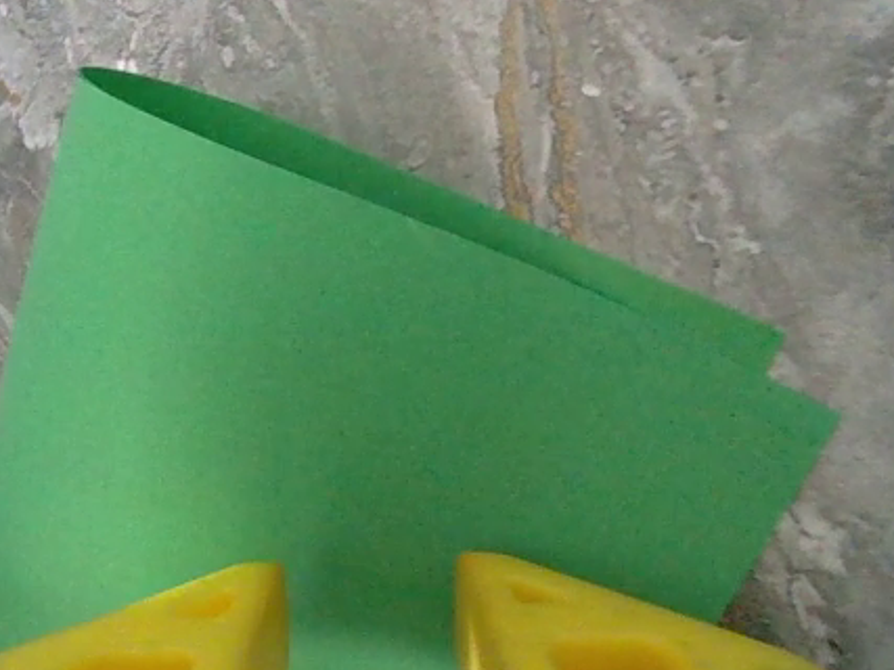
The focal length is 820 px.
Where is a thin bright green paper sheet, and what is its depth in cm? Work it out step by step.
Position in the image: (292, 354)
Edge pixels: (10, 360), (722, 606)
Span in the image = sqrt((722 - 10)^2 + (606 - 360)^2) = 753 px
Physical span: about 8.9 cm
Depth = focal length * physical span / span in the image = 820 * 8.9 / 753 = 9.7 cm
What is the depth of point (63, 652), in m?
0.070
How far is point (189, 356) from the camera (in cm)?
9.2
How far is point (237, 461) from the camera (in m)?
0.092
